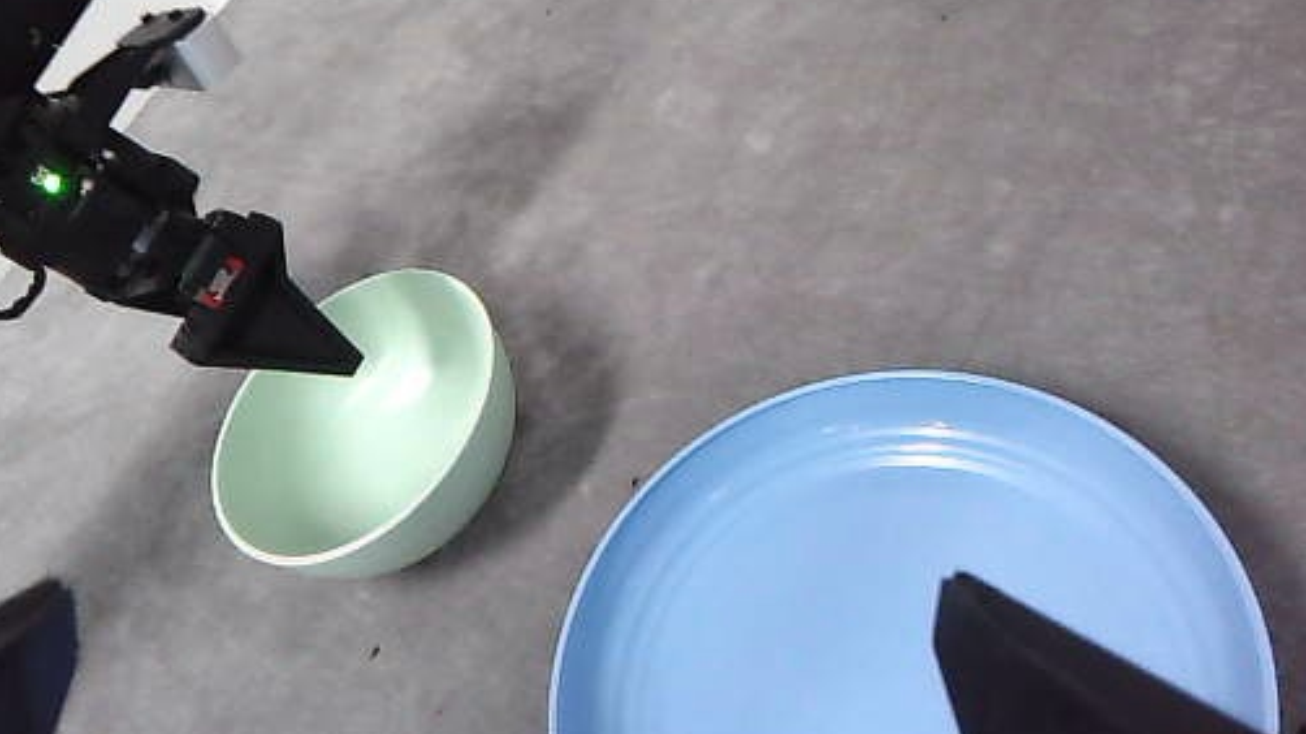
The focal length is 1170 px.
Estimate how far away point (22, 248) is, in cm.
41.1
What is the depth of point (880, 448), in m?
0.38
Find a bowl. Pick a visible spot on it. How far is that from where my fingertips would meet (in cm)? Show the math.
Where the fingertips would meet: at (514, 613), depth ≈ 12.3 cm
Bowl: at (368, 417), depth ≈ 53.0 cm
Ahead = object depth − fingertip depth = 53.0 − 12.3 = 40.7 cm
Right of the fingertips ≈ -6.3 cm
Down from the fingertips ≈ 0.9 cm
Distance = √(ahead² + right² + down²) = √(40.7² + (-6.3)² + 0.9²) = 41.2 cm
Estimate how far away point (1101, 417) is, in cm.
33.8
